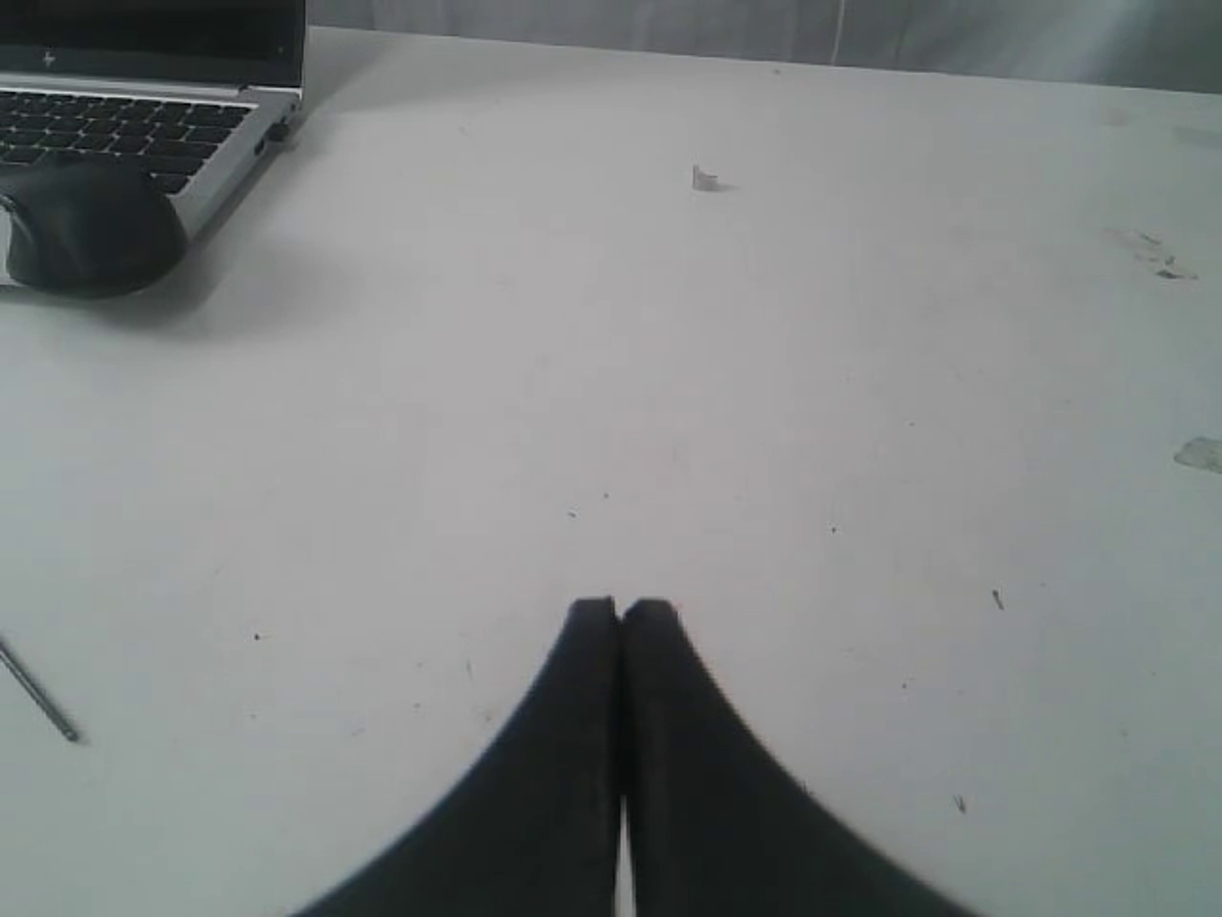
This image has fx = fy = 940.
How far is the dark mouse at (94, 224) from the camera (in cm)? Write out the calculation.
True span ≈ 5.7 cm
Edges: (92, 159), (97, 297)
Span in the image = √((97 - 92)² + (297 - 159)²) = 138 px
Depth = focal length · true span / span in the image = 940 · 5.7 / 138 = 38.8 cm
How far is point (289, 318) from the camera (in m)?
0.399
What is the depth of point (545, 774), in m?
0.078
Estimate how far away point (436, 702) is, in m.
0.257
